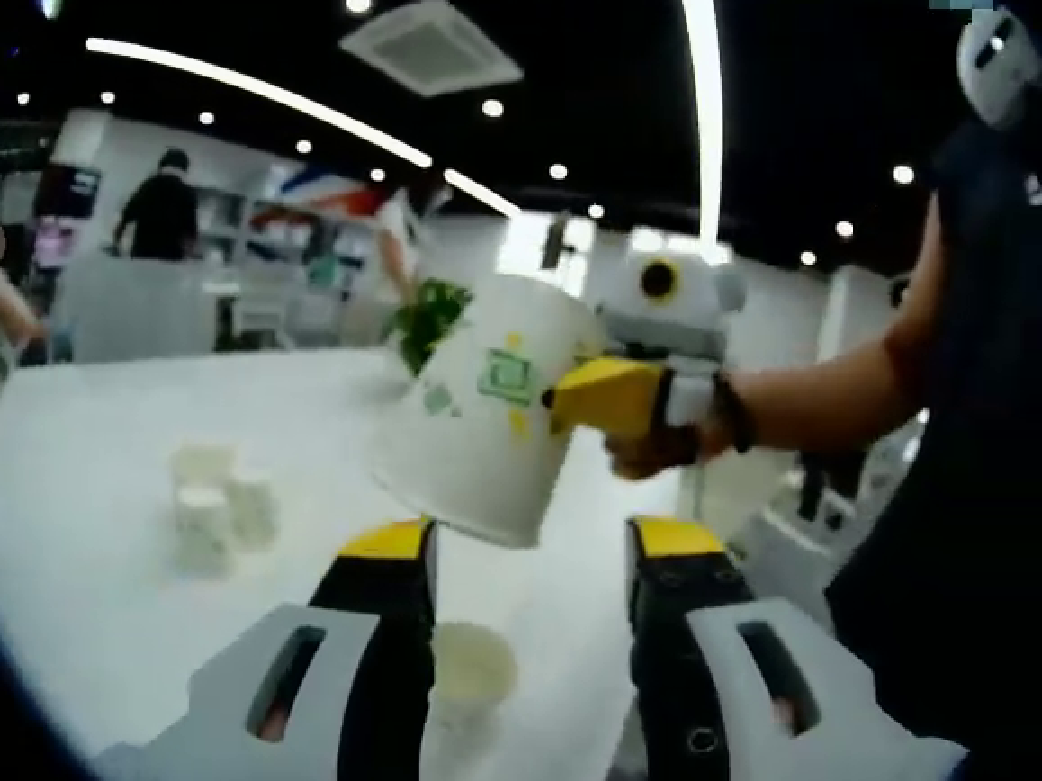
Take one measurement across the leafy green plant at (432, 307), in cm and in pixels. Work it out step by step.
Actual size ~ 22.2 cm
Edges: (399, 352), (451, 283)
Apparent size = sqrt((451 - 399)**2 + (352 - 283)**2) = 86 px
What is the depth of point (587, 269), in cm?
576.5
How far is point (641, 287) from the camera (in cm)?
22.7
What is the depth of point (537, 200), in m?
5.754
